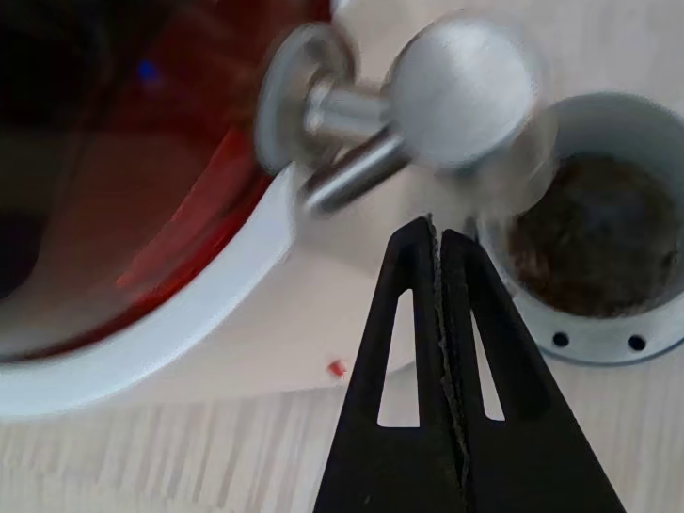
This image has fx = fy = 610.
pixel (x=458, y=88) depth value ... 9.7 cm
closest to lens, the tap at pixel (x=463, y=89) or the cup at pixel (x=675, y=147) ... The tap
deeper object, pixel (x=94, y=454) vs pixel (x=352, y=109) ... Pixel (x=94, y=454)
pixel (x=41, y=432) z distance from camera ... 45.4 cm
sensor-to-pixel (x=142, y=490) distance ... 41.6 cm
